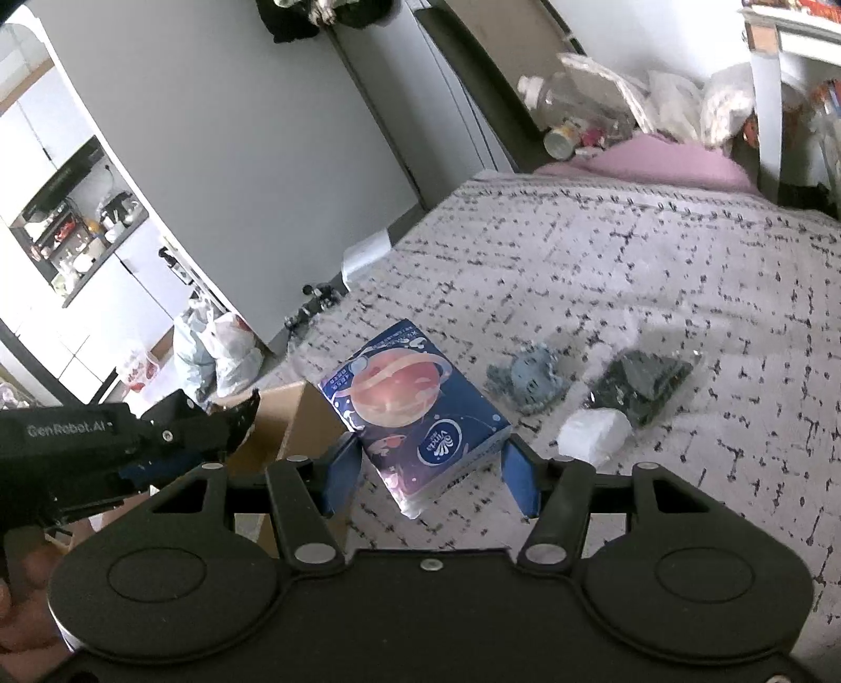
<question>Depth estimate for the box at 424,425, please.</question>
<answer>Depth: 126 millimeters.</answer>
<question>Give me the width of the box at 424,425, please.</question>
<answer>Around 41 millimeters across.</answer>
